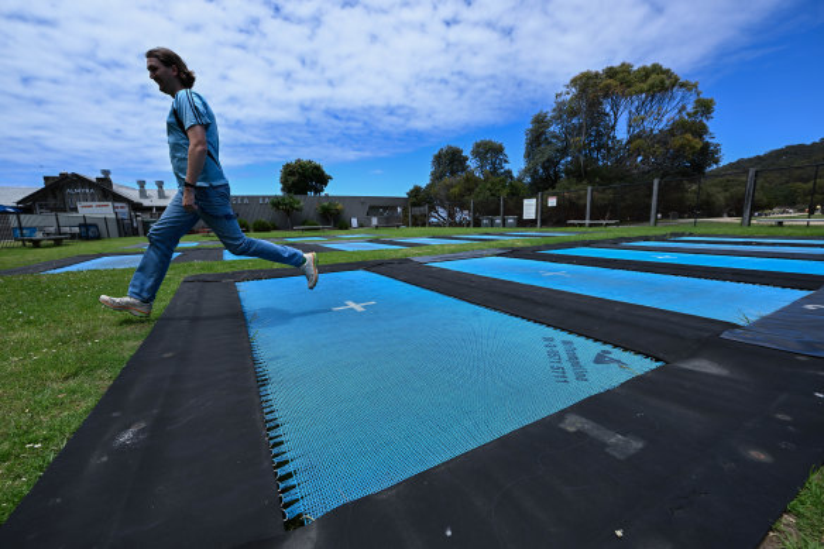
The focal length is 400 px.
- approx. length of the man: 6 ft
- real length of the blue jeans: 4 ft
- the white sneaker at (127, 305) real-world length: 1 ft
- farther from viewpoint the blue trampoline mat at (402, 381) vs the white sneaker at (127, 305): The white sneaker
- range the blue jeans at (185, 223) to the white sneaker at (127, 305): 2 ft
